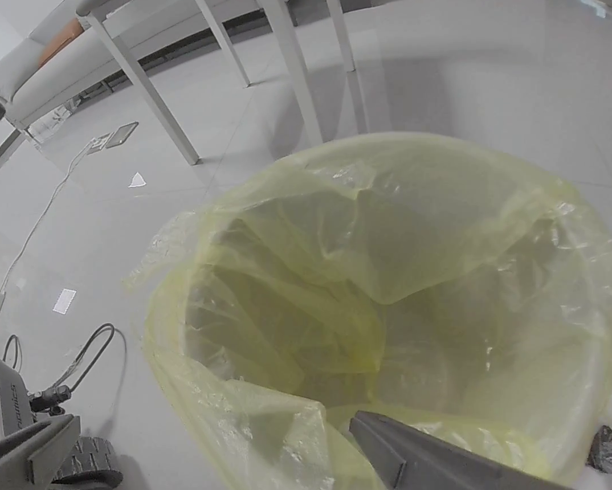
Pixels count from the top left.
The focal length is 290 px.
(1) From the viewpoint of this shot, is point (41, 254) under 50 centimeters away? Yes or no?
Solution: No
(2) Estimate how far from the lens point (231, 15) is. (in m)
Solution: Estimated at 1.096 meters.
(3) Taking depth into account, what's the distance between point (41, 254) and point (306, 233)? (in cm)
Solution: About 93.7 centimeters, straight-line.
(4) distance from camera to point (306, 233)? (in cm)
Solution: Depth: 20.6 centimeters.
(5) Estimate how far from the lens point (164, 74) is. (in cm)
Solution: 131.3 centimeters or so.
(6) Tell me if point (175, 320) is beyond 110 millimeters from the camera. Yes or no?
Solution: Yes
